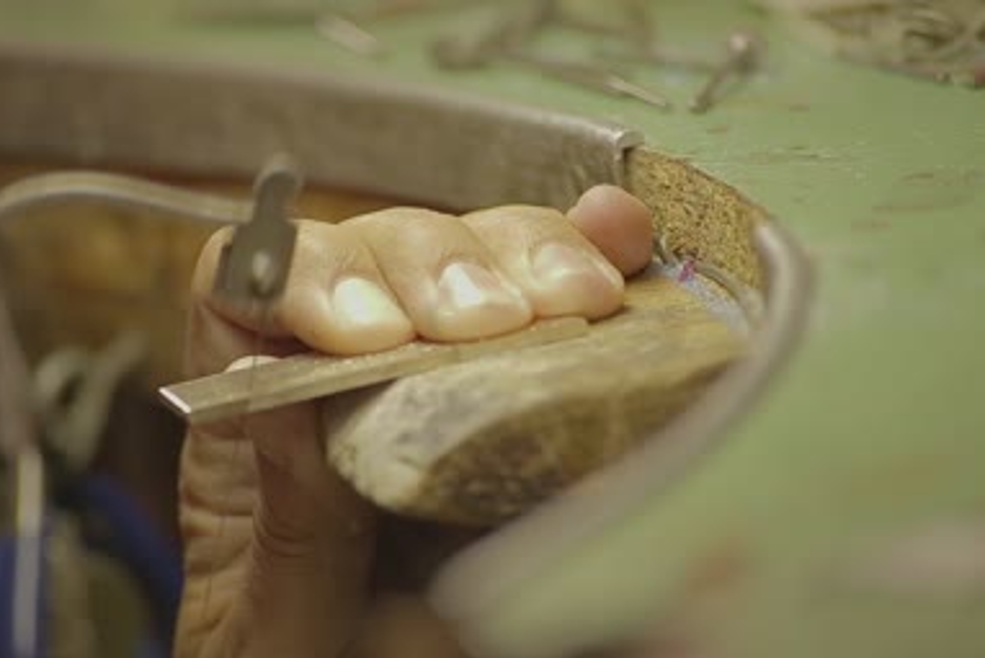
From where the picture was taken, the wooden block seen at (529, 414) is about 50.3 cm away.
